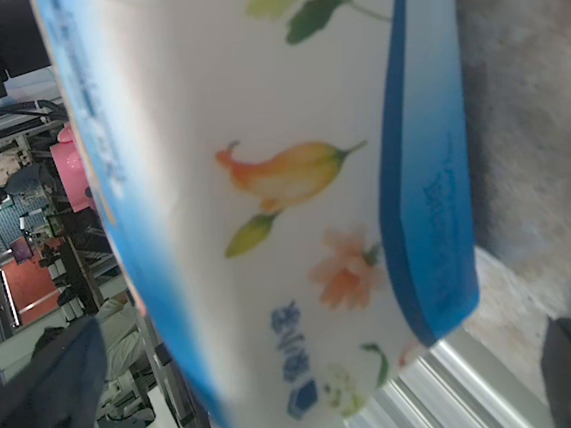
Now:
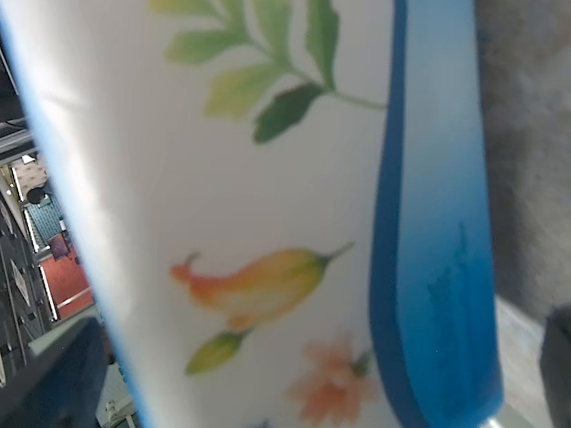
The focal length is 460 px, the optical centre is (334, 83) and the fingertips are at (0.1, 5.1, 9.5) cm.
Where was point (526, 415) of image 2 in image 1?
[497, 351]
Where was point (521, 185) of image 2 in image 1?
[477, 119]
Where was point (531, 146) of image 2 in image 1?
[485, 80]
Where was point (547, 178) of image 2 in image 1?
[498, 109]
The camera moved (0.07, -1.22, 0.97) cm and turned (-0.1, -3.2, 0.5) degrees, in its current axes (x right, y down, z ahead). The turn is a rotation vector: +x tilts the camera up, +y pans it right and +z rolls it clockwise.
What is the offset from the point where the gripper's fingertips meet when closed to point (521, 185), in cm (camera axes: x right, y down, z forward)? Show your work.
In image 1: (477, 119)
Lens distortion: small
With the camera's turn undone = (477, 119) rotated by (0.1, 3.2, -0.5) degrees = (506, 117)
Parallax in y = 117 - 185 = -68 px
Pixels from centre = 117 - 83 = 34 px
Depth = (focal length * move down - pixels from centre * move ahead) / parallax = (460 * (-1.22) - 34 * 0.97) / (-68) = (-561.2 - 32.98) / (-68) = -594.18 / (-68) = 8.7 cm
Right of the camera = (x - centre x) * depth / focal length = (521 - 334) * 8.7 / 460 = 3.5 cm
Down from the camera = (y - centre y) * depth / focal length = (185 - 83) * 8.7 / 460 = 1.9 cm
Offset = (right, down, depth) - fingertips = (3.5, 1.9, 8.7) - (0.1, 5.1, 9.5) = (3.4, -3.2, -0.8) cm
Between the fingers? no
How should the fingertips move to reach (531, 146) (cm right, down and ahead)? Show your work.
In image 1: (485, 80)
Lens distortion: small
With the camera's turn undone = (485, 80) rotated by (0.1, 3.2, -0.5) degrees = (514, 78)
Parallax in y = 78 - 146 = -68 px
Pixels from centre = 78 - 83 = -5 px
Depth = (focal length * move down - pixels from centre * move ahead) / parallax = (460 * (-1.22) - (-5) * 0.97) / (-68) = (-561.2 - (-4.85)) / (-68) = -556.35 / (-68) = 8.2 cm
Right of the camera = (x - centre x) * depth / focal length = (531 - 334) * 8.2 / 460 = 3.5 cm
Down from the camera = (y - centre y) * depth / focal length = (146 - 83) * 8.2 / 460 = 1.1 cm
Offset = (right, down, depth) - fingertips = (3.5, 1.1, 8.2) - (0.1, 5.1, 9.5) = (3.4, -4.0, -1.3) cm
Between the fingers? no
